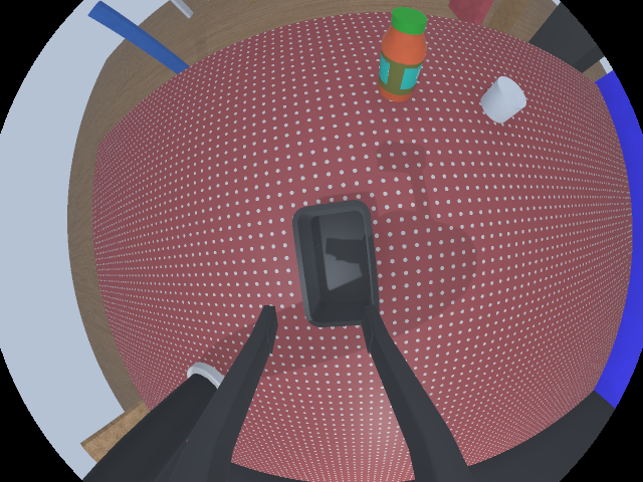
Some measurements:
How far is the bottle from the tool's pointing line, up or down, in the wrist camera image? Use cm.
up 19.5 centimetres
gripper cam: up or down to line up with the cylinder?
up
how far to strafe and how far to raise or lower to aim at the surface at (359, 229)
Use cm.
right 4.3 centimetres / up 1.5 centimetres
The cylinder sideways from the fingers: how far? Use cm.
right 21.7 centimetres
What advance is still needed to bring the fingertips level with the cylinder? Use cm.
9.6 centimetres
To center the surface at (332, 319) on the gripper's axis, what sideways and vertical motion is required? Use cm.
right 1.1 centimetres / down 5.1 centimetres
